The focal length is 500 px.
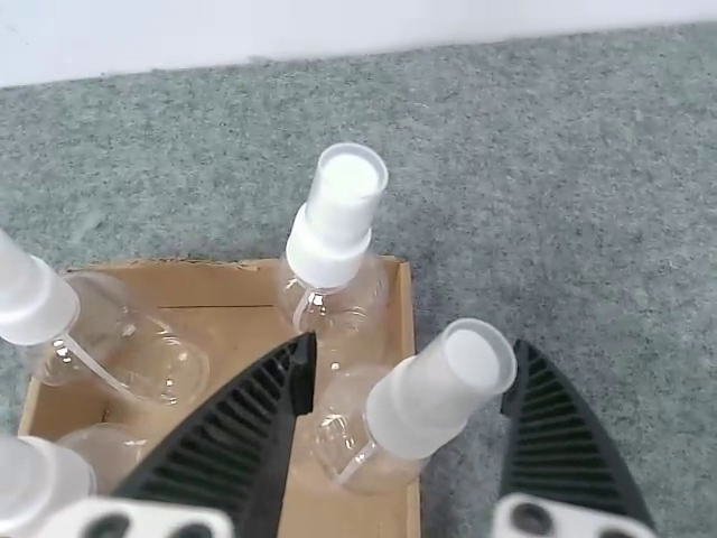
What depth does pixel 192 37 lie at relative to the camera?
37.6 cm

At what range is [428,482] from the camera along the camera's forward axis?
265 mm

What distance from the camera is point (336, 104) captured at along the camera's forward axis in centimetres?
37.2

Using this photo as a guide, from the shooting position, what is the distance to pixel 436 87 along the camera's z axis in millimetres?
374

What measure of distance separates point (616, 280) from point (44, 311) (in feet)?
0.951

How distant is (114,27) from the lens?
36.9cm

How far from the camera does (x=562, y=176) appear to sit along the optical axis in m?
0.335

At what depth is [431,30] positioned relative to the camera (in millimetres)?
391

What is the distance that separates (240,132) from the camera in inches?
14.14

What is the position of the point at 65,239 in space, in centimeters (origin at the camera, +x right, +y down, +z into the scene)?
(-20.0, -2.0, 33.5)

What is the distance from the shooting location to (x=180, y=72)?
1.287 ft

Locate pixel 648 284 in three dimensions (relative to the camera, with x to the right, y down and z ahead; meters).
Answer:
(0.167, 0.008, 0.303)

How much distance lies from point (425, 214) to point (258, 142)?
12.8 cm

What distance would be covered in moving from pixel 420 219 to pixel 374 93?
0.111 meters

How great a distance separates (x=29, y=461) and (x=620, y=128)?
37.0cm

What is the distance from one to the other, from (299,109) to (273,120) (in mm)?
21

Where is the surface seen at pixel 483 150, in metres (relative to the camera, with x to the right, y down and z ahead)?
(0.079, -0.082, 0.348)

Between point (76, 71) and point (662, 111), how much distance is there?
0.440 m
